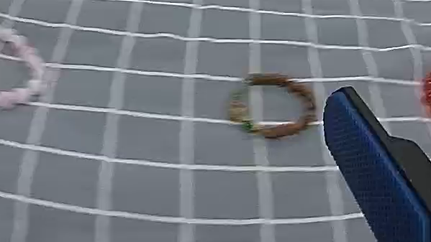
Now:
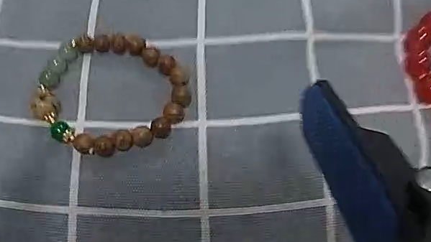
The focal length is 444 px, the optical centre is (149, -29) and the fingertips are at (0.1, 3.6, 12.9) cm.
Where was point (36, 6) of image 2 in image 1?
[216, 55]
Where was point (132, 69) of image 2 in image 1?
[281, 93]
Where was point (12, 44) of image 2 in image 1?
[208, 77]
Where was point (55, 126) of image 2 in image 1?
[246, 123]
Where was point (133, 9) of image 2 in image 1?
[278, 61]
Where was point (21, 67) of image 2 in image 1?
[216, 90]
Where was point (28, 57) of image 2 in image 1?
[219, 85]
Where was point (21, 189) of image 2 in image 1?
[229, 159]
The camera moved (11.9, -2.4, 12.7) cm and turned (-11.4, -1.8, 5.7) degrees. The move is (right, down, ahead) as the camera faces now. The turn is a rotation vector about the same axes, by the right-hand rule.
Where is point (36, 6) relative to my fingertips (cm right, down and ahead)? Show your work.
In image 1: (216, 55)
Lens distortion: small
Without the rotation = (216, 55) rotated by (11.4, 1.8, -5.7) degrees = (233, -42)
Parallax in x = 233 - 36 = 197 px
Pixels from centre = 233 - 149 = 84 px
Depth = (focal length × move right - pixels from centre × move ahead) / parallax = (444 × 11.9 - 84 × 12.7) / 197 = (5283.6 - 1066.8) / 197 = 4216.8 / 197 = 21.4 cm
Right of the camera ≈ -5.6 cm
Down from the camera ≈ 1.7 cm
Offset = (right, down, depth) - fingertips = (-5.6, 1.7, 21.4) - (0.1, 3.6, 12.9) = (-5.7, -1.9, 8.5) cm
If I closed now, would that point be between the fingertips? no
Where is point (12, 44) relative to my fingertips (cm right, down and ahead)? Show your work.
In image 1: (208, 77)
Lens distortion: small
Without the rotation = (208, 77) rotated by (11.4, 1.8, -5.7) degrees = (226, -20)
Parallax in x = 226 - 12 = 214 px
Pixels from centre = 226 - 149 = 77 px
Depth = (focal length × move right - pixels from centre × move ahead) / parallax = (444 × 11.9 - 77 × 12.7) / 214 = (5283.6 - 977.9) / 214 = 4305.7 / 214 = 20.1 cm
Right of the camera ≈ -6.5 cm
Down from the camera ≈ 3.4 cm
Offset = (right, down, depth) - fingertips = (-6.5, 3.4, 20.1) - (0.1, 3.6, 12.9) = (-6.6, -0.2, 7.2) cm
If I closed now, would that point be between the fingertips? no
